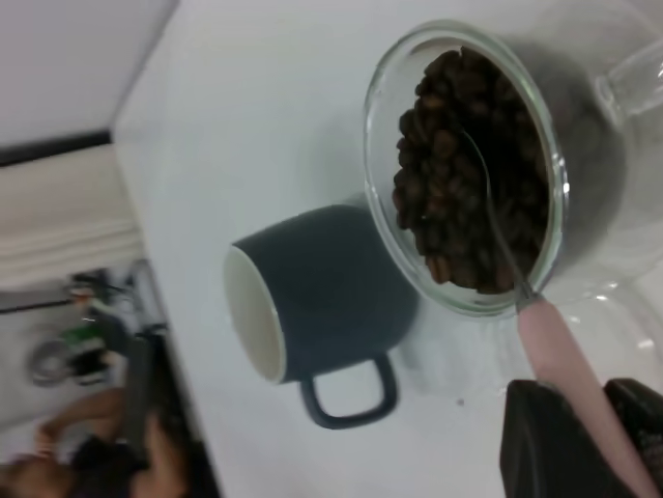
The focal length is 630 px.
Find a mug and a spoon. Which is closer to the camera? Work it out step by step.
Mug: at (321, 301), depth ≈ 32.3 cm
Spoon: at (555, 357), depth ≈ 13.1 cm
Compare the depths: 13.1 < 32.3
Closer to the camera: spoon
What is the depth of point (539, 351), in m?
0.136
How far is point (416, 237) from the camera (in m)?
0.221
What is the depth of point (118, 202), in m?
0.941
